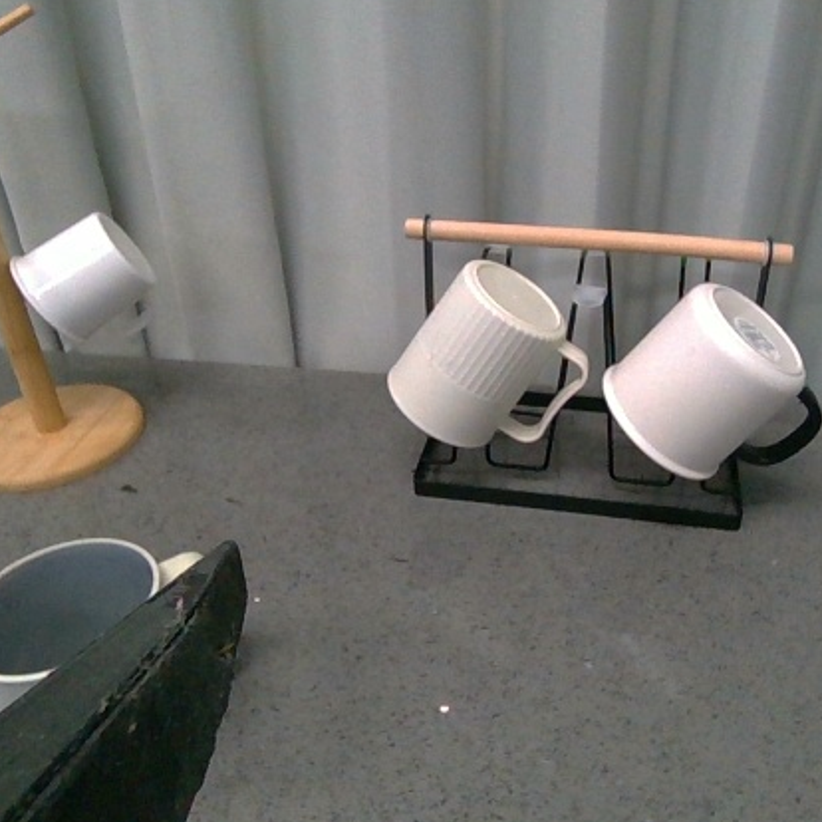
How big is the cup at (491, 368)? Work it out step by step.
Real size ~ 11.5 cm
Endpoints: (439, 440), (545, 296)
Size in the image = sqrt((545 - 439)**2 + (440 - 296)**2) = 179 px
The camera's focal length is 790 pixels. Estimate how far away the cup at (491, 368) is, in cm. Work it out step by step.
Distance = focal length * real size / size in the image = 790 * 11.5 / 179 = 50.8 cm
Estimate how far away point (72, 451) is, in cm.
59.1
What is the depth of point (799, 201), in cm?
62.4
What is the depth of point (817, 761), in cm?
38.3
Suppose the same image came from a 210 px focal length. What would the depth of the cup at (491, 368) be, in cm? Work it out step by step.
Distance = focal length * real size / size in the image = 210 * 11.5 / 179 = 13.5 cm
